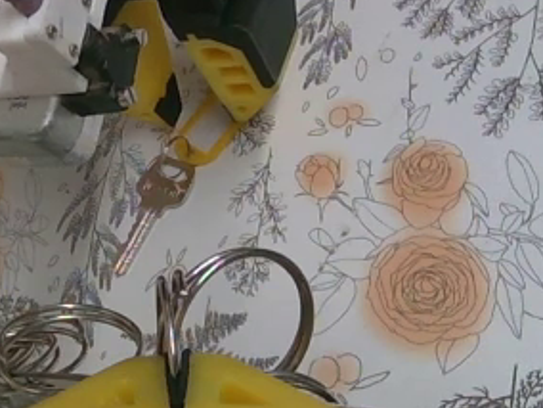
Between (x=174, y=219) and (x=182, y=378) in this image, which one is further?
(x=174, y=219)

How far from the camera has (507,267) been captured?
10.03 inches

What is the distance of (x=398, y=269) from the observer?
264mm

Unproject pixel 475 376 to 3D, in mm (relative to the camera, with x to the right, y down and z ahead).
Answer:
(61, 52, 244)

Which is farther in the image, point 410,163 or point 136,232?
point 136,232

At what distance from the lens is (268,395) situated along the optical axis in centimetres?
8.3

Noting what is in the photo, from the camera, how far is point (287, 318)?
0.880 ft

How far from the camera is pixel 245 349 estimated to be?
26.8cm

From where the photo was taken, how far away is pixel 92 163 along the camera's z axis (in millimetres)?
323

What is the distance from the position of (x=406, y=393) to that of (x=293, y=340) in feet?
0.13

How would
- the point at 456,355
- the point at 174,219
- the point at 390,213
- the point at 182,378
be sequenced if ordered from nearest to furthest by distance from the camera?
the point at 182,378, the point at 456,355, the point at 390,213, the point at 174,219

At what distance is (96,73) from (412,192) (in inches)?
5.25

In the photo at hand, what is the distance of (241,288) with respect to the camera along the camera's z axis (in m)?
0.28

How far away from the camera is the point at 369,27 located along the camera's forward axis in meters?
0.31

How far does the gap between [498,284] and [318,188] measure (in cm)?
7.0

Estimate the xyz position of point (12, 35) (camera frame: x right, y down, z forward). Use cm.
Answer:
(-5.9, -3.8, 16.2)

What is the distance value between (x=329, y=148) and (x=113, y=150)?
9.6 centimetres
